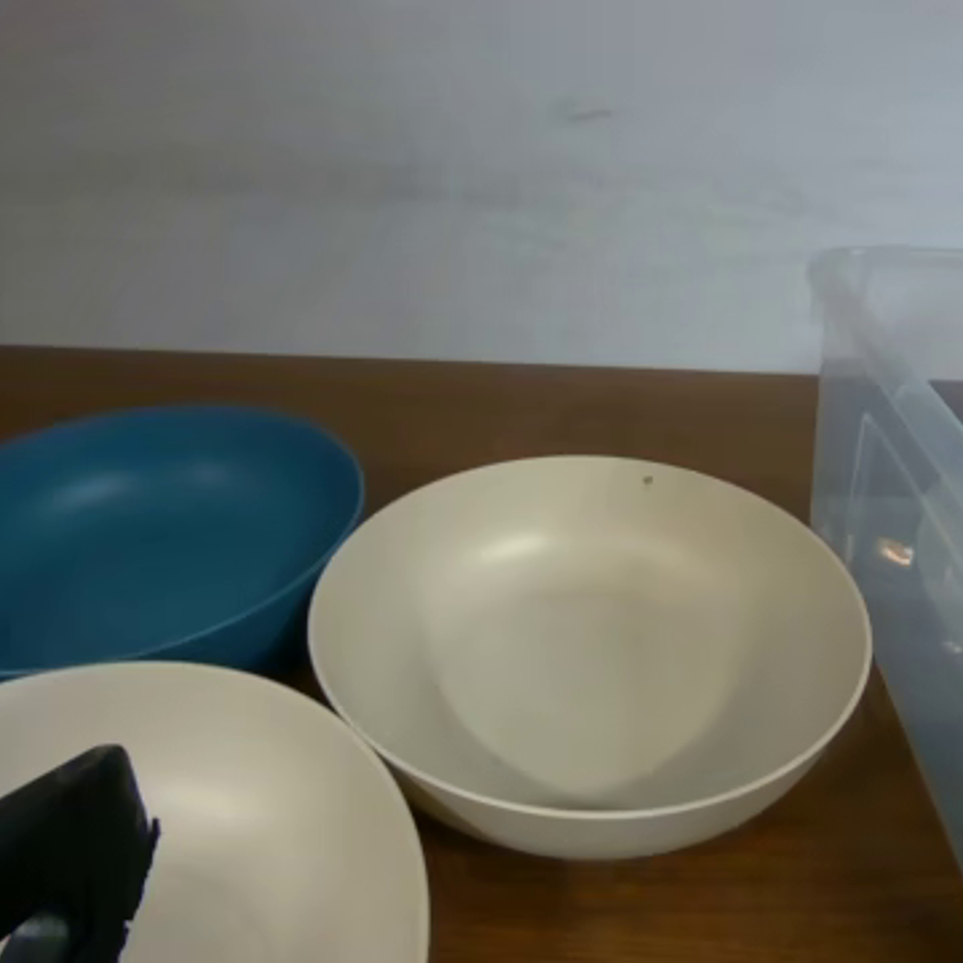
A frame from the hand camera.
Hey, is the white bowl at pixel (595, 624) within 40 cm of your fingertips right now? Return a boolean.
true
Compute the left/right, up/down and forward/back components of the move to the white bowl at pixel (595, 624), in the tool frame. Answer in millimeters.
11 mm right, 150 mm down and 244 mm forward
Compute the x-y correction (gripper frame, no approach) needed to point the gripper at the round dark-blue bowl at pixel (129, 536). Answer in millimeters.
219 mm left and 141 mm down
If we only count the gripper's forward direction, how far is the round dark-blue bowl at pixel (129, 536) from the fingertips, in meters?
around 0.303 m
